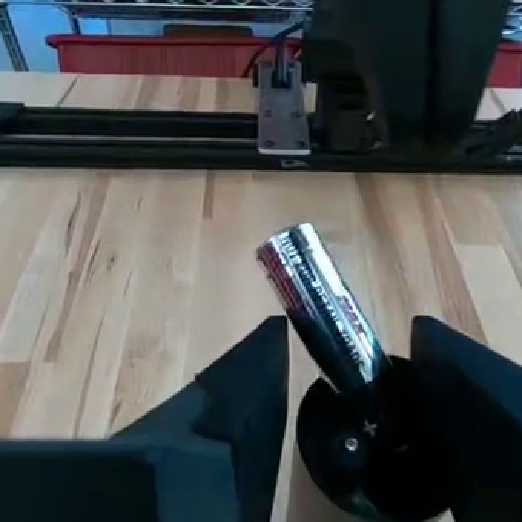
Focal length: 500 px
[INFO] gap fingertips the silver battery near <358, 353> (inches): 0.7
